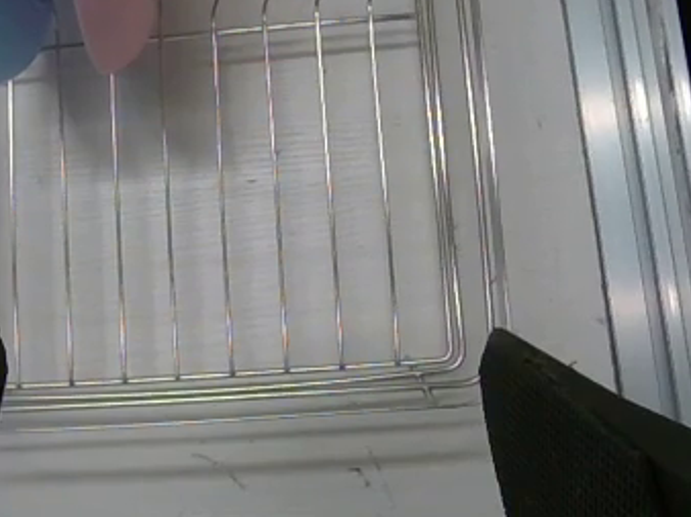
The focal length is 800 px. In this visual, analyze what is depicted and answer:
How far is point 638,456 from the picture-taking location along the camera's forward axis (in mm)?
90

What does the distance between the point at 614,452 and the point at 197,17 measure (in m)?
0.433

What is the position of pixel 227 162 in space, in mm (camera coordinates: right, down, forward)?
(-70, -57, 468)

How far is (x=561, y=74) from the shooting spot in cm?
47.7

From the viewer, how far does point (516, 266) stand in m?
0.462

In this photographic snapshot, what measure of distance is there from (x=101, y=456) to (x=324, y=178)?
0.675ft

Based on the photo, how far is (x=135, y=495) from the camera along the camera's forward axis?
44.9cm

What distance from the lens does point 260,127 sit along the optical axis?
470mm

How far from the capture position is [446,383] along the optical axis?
1.479ft

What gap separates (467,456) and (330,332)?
10.2 centimetres

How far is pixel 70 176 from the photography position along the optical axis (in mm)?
467

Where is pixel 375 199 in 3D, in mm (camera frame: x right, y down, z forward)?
(16, -34, 465)

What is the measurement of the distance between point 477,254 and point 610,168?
9.7 cm

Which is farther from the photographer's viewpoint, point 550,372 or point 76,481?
point 76,481

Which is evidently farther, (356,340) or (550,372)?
(356,340)

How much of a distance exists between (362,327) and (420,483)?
0.092 m

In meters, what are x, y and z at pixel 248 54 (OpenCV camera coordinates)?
(-0.058, -0.122, 0.474)

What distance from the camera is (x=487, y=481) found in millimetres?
450

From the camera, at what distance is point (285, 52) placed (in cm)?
47.4

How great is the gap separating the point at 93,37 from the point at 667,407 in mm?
365
